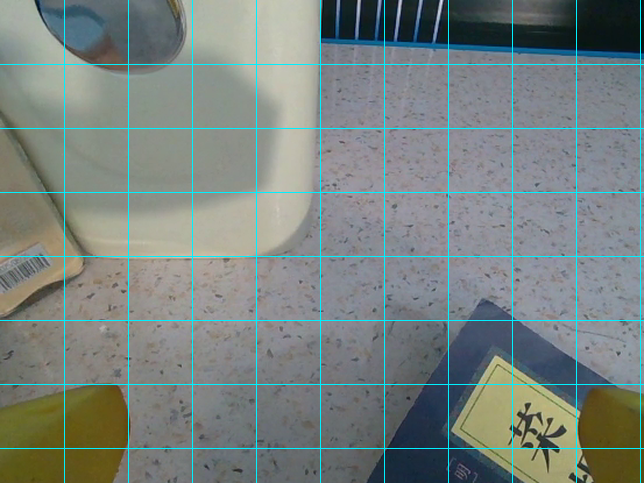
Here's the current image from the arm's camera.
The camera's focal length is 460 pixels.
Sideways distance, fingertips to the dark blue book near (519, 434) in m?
0.055 m to the right

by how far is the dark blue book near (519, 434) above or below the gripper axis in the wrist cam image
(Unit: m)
0.049 m down

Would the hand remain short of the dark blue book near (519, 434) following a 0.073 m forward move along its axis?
no

